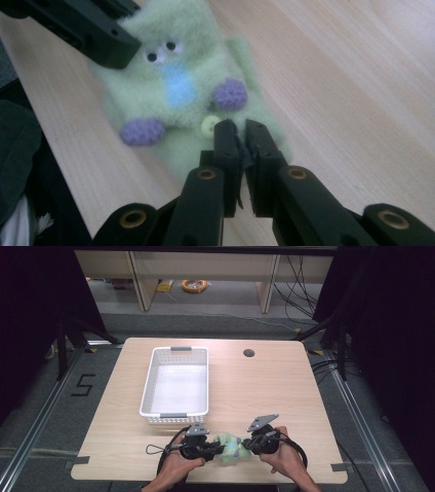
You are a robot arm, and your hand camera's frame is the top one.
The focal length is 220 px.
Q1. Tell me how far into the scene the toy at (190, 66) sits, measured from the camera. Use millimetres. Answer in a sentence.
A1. The distance from the camera to the toy at (190, 66) is 93 mm.

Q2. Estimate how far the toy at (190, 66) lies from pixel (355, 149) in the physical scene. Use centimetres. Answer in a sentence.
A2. Measured point to point, pixel (355, 149) and the toy at (190, 66) are 11.5 cm apart.

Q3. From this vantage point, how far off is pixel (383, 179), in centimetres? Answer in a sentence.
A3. The estimated depth of pixel (383, 179) from the camera is 13.2 cm.

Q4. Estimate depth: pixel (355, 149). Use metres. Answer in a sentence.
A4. Relative to the camera, pixel (355, 149) sits at a depth of 0.139 m.

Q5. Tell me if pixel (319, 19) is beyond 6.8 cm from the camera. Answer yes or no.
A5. yes

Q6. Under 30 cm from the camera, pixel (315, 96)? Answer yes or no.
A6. yes

